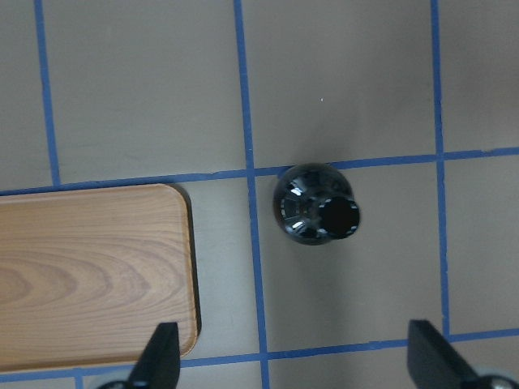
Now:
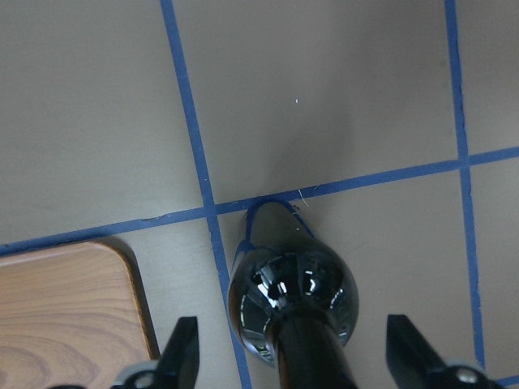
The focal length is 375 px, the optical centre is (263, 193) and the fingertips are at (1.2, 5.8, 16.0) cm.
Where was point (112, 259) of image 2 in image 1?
[175, 200]
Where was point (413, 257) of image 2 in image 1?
[398, 225]
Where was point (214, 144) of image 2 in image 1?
[259, 124]
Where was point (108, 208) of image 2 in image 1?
[176, 162]
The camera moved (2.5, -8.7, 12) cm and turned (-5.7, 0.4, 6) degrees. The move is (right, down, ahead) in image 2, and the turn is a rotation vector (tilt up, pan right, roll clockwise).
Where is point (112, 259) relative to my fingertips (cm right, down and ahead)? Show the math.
Match in image 1: (175, 200)
Lens distortion: small
Without the rotation = (175, 200) rotated by (5.7, -0.4, -6) degrees = (171, 172)
Shift in y = 172 − 259 = -87 px
Pixels from centre = 172 − 193 = -21 px
Depth = (focal length × move down − pixels from centre × move ahead) / shift = (375 × (-8.7) − (-21) × 12) / (-87) = (-3262.5 − (-252)) / (-87) = -3010.5 / (-87) = 34.6 cm
Right of the camera = (x − centre x) × depth / focal length = (112 − 263) × 34.6 / 375 = -13.9 cm
Down from the camera = (y − centre y) × depth / focal length = (259 − 193) × 34.6 / 375 = 6.1 cm
Offset = (right, down, depth) − fingertips = (-13.9, 6.1, 34.6) − (1.2, 5.8, 16.0) = (-15.1, 0.3, 18.6) cm
Is that point where the fingertips would close? no
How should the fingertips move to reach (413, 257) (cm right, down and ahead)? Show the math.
Match in image 1: (398, 225)
Lens distortion: small
Without the rotation = (398, 225) rotated by (5.7, -0.4, -6) degrees = (395, 174)
Shift in y = 174 − 257 = -83 px
Pixels from centre = 174 − 193 = -19 px
Depth = (focal length × move down − pixels from centre × move ahead) / shift = (375 × (-8.7) − (-19) × 12) / (-83) = (-3262.5 − (-228)) / (-83) = -3034.5 / (-83) = 36.6 cm
Right of the camera = (x − centre x) × depth / focal length = (413 − 263) × 36.6 / 375 = 14.6 cm
Down from the camera = (y − centre y) × depth / focal length = (257 − 193) × 36.6 / 375 = 6.2 cm
Offset = (right, down, depth) − fingertips = (14.6, 6.2, 36.6) − (1.2, 5.8, 16.0) = (13.4, 0.4, 20.6) cm
Is that point where the fingertips would close? no
